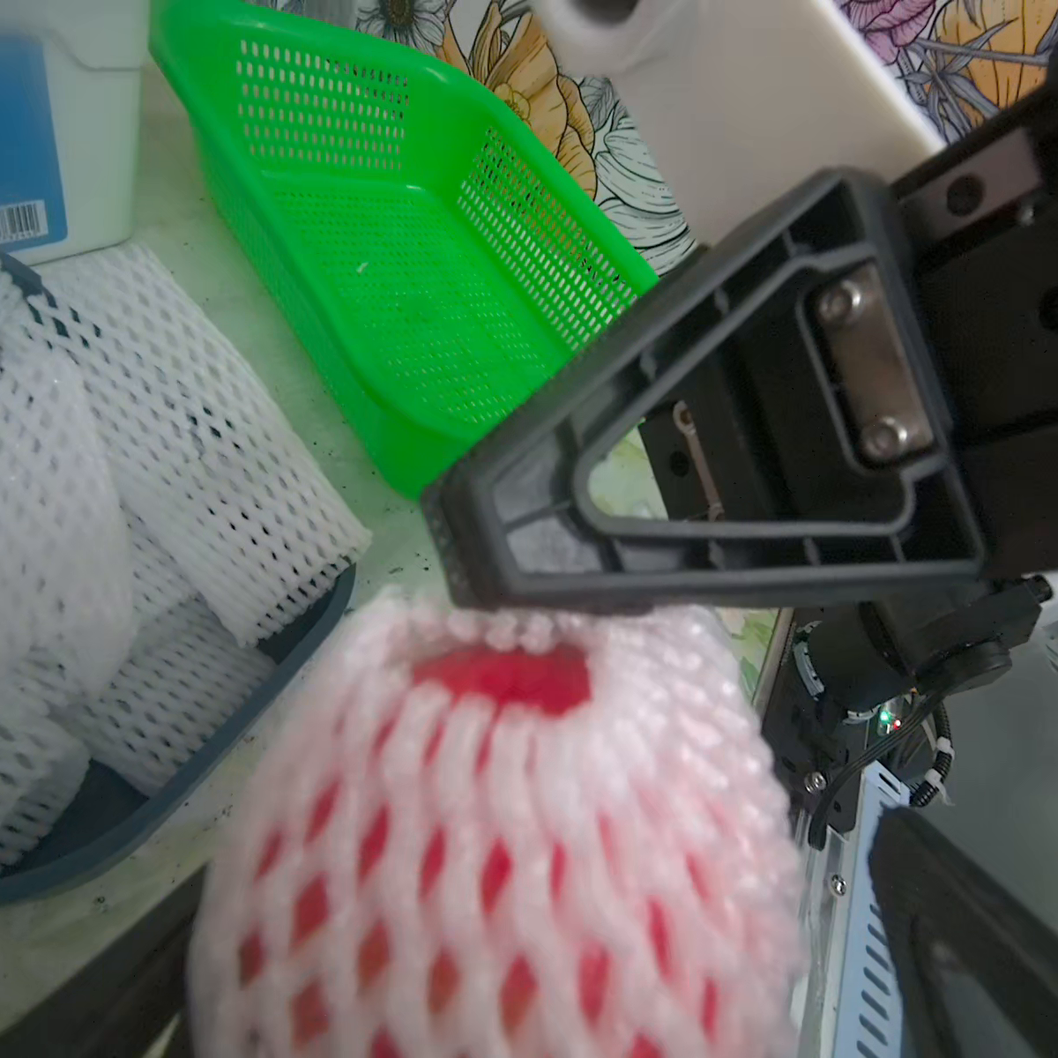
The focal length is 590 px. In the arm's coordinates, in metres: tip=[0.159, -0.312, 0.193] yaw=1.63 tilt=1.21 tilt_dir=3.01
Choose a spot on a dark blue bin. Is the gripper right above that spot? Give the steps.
Dark blue bin: pixel (42, 870)
Where the gripper would land: (372, 961)
Offset right in the image ≈ -0.098 m
Offset up in the image ≈ 0.010 m
Image right, in the arm's axes = (cos(yaw), sin(yaw)) = (cos(1.63), sin(1.63)) = (-0.059, 0.998)
Image up, in the arm's axes = (-sin(yaw), cos(yaw)) = (-0.998, -0.059)
Move = offset right × image right + offset up × image up = -0.098 × (-0.059, 0.998) + 0.010 × (-0.998, -0.059) = (-0.004, -0.098) m
New position = tip + move = (0.159, -0.312) + (-0.004, -0.098) = (0.155, -0.410) m
Length of the move = √((-0.004)² + (-0.098)²) = 0.098 m
Lined up (within 0.02 m)? 0.098 ≥ 0.02, so no
